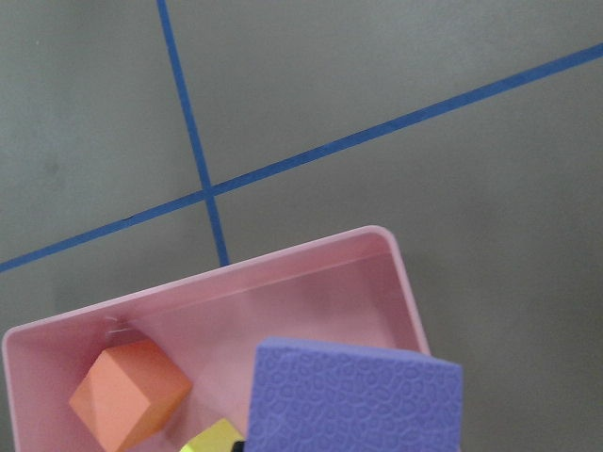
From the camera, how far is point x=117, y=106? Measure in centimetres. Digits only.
46.3
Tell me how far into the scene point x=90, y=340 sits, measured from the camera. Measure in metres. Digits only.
0.428
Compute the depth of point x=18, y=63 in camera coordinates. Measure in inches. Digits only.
20.3
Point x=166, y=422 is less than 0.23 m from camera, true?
No.
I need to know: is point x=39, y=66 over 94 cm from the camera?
No.
